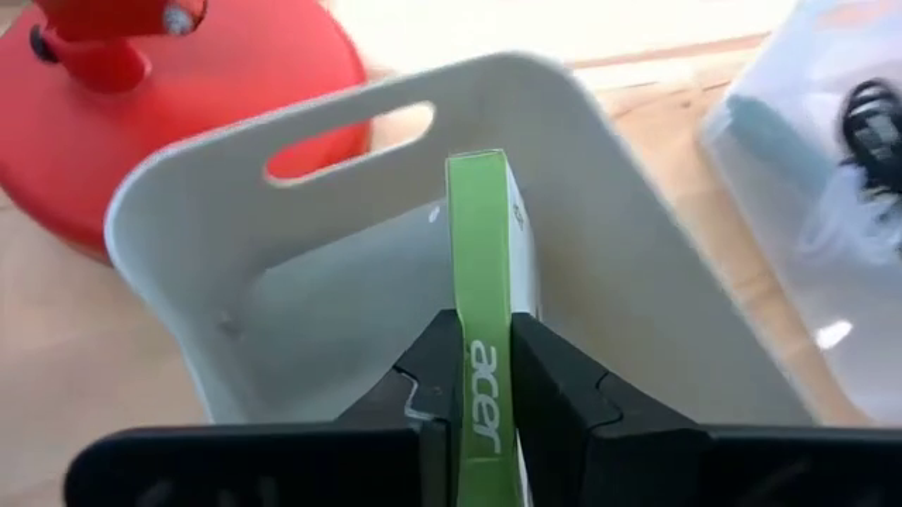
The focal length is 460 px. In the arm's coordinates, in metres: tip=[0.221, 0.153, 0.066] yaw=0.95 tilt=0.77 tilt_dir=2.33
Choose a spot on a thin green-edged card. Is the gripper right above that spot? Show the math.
Thin green-edged card: pixel (479, 268)
Spot straight below the gripper: (443, 385)
Error right in the picture ~ -0.008 m, after correcting for the viewing angle (in raw pixels, the point is right of the landing spot)
Error up in the picture ~ 0.011 m
Picture right, in the arm's axes = (cos(yaw), sin(yaw)) = (cos(0.95), sin(0.95)) = (0.582, 0.813)
Picture up, in the arm's axes = (-sin(yaw), cos(yaw)) = (-0.813, 0.582)
Move = error right * picture right + error up * picture up = -0.008 * (0.582, 0.813) + 0.011 * (-0.813, 0.582) = (-0.014, 0.000) m
New position = tip + move = (0.221, 0.153) + (-0.014, 0.000) = (0.207, 0.153) m
Distance to move = sqrt((-0.014)**2 + 0.000**2) = 0.014 m
Lined up (within 0.02 m)? 0.014 < 0.02, so yes
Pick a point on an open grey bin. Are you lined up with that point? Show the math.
Open grey bin: pixel (295, 288)
Spot straight below the gripper: (443, 385)
Error right in the picture ~ -0.063 m
Error up in the picture ~ 0.038 m
Picture right, in the arm's axes = (cos(yaw), sin(yaw)) = (cos(0.95), sin(0.95)) = (0.582, 0.813)
Picture up, in the arm's axes = (-sin(yaw), cos(yaw)) = (-0.813, 0.582)
Move = error right * picture right + error up * picture up = -0.063 * (0.582, 0.813) + 0.038 * (-0.813, 0.582) = (-0.068, -0.029) m
New position = tip + move = (0.221, 0.153) + (-0.068, -0.029) = (0.153, 0.124) m
Distance to move = sqrt((-0.068)**2 + (-0.029)**2) = 0.074 m
Lined up (within 0.02 m)? 0.074 >= 0.02, so no
